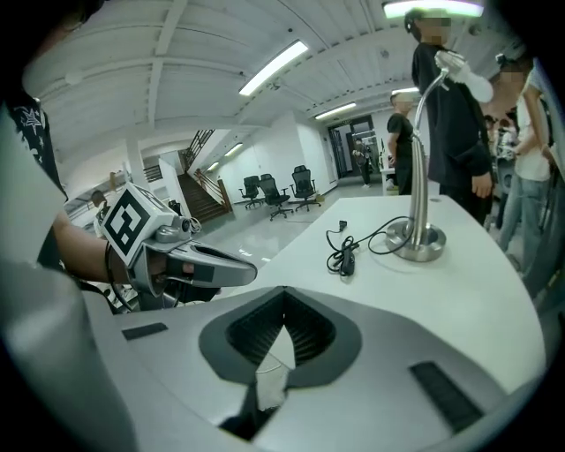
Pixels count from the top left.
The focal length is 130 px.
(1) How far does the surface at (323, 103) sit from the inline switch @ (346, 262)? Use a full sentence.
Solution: The inline switch @ (346, 262) and the surface at (323, 103) are 4.46 meters apart.
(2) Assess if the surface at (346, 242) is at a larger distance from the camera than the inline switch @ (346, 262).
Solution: Yes.
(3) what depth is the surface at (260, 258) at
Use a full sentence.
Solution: Seen from the camera, the surface at (260, 258) lies at a depth of 1.86 meters.
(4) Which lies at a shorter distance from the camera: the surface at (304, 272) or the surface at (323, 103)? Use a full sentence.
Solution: For the surface at (304, 272) versus the surface at (323, 103), closer to the camera is the surface at (304, 272).
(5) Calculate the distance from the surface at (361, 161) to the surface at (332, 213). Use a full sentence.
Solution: Measured in 3D, the distance from the surface at (361, 161) to the surface at (332, 213) is 4.15 meters.
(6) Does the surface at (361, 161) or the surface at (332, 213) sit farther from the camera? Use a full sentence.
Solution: Of the two, the surface at (361, 161) and the surface at (332, 213), the farther is the surface at (361, 161).
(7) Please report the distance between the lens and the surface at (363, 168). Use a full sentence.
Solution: The estimated depth of the surface at (363, 168) from the camera is 3.64 meters.
